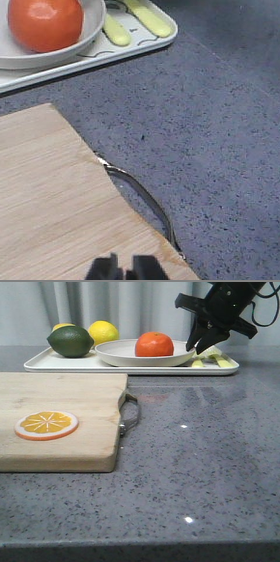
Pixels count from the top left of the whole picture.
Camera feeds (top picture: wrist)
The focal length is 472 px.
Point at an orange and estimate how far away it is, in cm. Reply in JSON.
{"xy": [44, 16], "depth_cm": 42.0}
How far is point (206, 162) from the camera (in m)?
0.40
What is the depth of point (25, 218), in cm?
31.6
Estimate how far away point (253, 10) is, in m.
0.60
